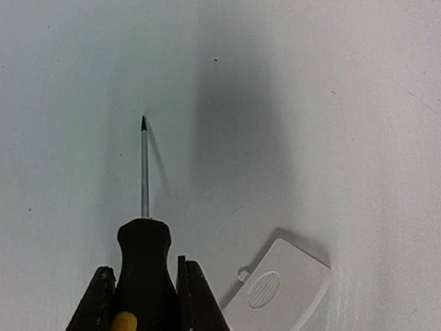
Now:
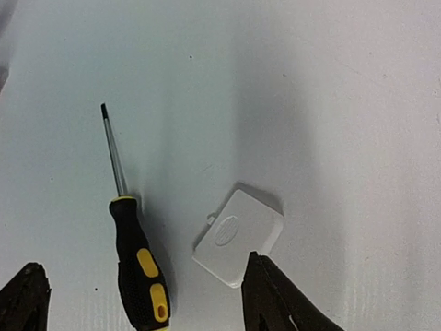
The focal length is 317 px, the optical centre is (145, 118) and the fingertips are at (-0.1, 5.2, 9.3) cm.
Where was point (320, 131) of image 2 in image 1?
[375, 164]
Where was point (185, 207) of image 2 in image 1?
[210, 259]
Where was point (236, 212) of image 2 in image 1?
[276, 267]
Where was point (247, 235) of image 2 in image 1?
[290, 295]
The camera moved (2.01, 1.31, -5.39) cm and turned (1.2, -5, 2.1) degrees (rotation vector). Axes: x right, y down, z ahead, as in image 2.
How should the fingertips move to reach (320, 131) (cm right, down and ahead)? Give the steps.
Same point in image 1: (375, 164)
Lens distortion: too large to triangulate
Depth by eye: about 17.1 cm
Right of the camera: about 10.6 cm
Down from the camera: about 0.8 cm
From the fingertips = (right, down, depth) - fingertips = (10.6, 0.8, 17.1) - (-0.1, 5.2, 9.3) = (10.7, -4.4, 7.8) cm
If I closed now, would that point be between the fingertips? no
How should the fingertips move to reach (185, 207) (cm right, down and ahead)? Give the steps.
Same point in image 1: (210, 259)
Lens distortion: large, but it mostly cancels out here
Without the rotation = (210, 259) rotated by (-1.2, 5, -2.1) degrees = (246, 267)
Parallax in x = 246 - 185 = 61 px
Pixels from centre = 246 - 145 = 101 px
Depth = (focal length * move right - pixels from centre * move ahead) / parallax = (317 * 2.01 - 101 * (-5.39)) / 61 = (637.17 - (-544.39)) / 61 = 1181.56 / 61 = 19.4 cm
Right of the camera: about 2.5 cm
Down from the camera: about 5.6 cm
From the fingertips = (right, down, depth) - fingertips = (2.5, 5.6, 19.4) - (-0.1, 5.2, 9.3) = (2.6, 0.4, 10.1) cm
If I closed now, would that point be between the fingertips? no
